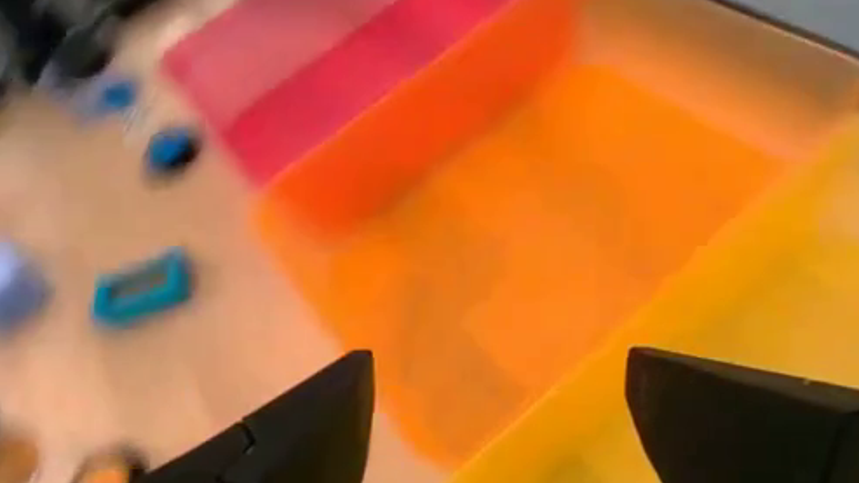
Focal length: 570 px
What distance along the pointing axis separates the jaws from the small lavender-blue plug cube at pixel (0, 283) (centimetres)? Estimated 26 centimetres.
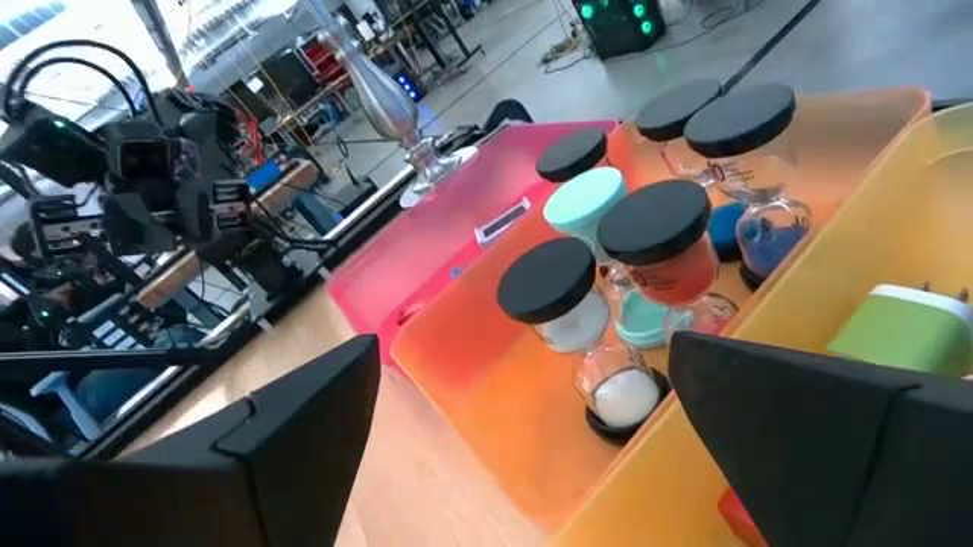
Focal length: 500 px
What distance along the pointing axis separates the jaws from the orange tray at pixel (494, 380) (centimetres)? Estimated 19 centimetres.
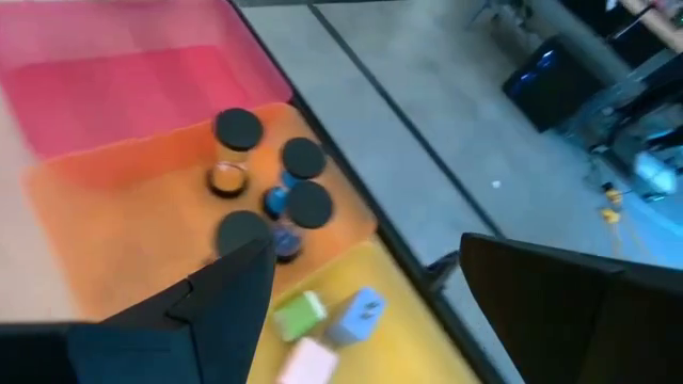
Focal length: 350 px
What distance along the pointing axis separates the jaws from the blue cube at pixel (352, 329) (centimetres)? Estimated 15 centimetres.
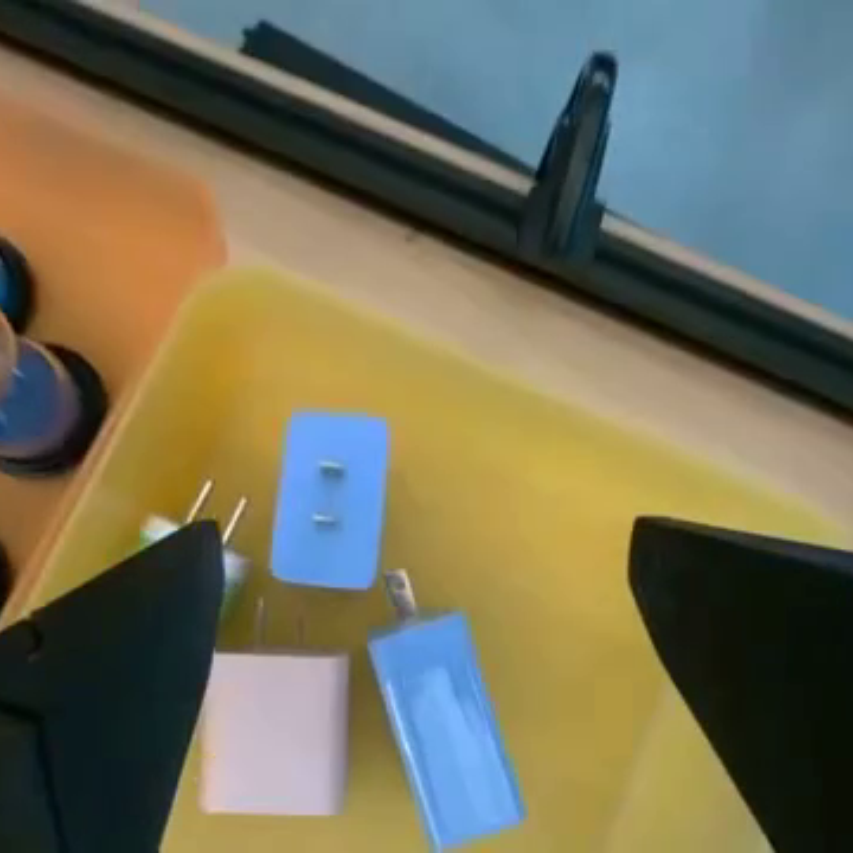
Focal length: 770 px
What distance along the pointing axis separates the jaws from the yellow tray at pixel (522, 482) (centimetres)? Estimated 14 centimetres.
